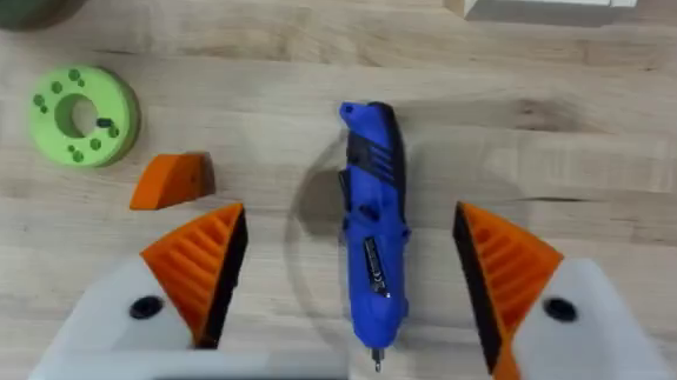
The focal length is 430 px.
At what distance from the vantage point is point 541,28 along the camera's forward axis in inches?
14.16

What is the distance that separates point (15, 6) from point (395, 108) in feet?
1.012

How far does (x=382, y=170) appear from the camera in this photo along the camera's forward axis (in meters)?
0.340

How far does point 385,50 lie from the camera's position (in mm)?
368

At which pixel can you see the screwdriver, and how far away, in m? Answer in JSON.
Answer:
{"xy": [373, 241], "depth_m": 0.340}

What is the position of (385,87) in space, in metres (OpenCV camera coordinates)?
(0.041, -0.088, 0.371)

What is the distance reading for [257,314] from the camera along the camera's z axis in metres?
0.394

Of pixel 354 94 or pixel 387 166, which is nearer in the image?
pixel 387 166

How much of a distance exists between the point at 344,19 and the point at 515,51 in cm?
14.7

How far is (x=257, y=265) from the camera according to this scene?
1.279 feet

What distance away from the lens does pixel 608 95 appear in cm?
36.1

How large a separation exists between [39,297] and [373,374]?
32.0 cm

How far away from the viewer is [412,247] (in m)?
0.381

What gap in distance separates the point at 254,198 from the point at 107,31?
19.5cm

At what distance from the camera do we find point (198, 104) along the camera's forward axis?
1.250 ft

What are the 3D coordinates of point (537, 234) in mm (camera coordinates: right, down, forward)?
(174, 39, 375)

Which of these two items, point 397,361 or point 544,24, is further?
point 397,361

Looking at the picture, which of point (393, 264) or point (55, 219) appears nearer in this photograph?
point (393, 264)
